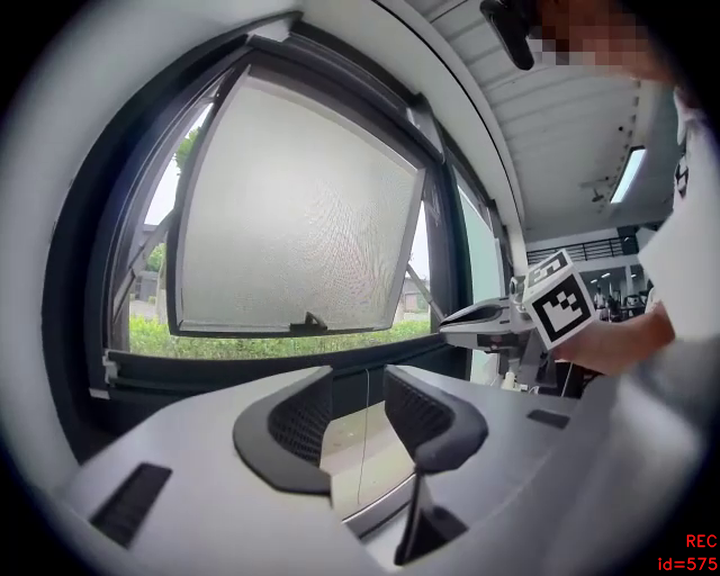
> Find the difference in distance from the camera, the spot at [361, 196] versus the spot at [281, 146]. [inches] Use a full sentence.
Behind the spot at [281, 146], at a greater camera distance, sits the spot at [361, 196], by 7.6 inches.
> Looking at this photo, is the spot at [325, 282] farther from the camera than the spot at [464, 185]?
no
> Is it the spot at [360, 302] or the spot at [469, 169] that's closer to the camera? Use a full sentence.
In the depth comparison of the spot at [360, 302] and the spot at [469, 169], the closer one is the spot at [360, 302].
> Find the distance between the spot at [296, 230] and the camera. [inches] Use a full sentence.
The estimated depth of the spot at [296, 230] from the camera is 19.0 inches.
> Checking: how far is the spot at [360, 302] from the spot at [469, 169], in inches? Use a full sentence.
Measured in 3D, the distance from the spot at [360, 302] to the spot at [469, 169] is 72.8 inches.
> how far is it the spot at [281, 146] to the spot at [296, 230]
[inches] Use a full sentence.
distance from the spot at [281, 146] to the spot at [296, 230] is roughly 10.1 inches
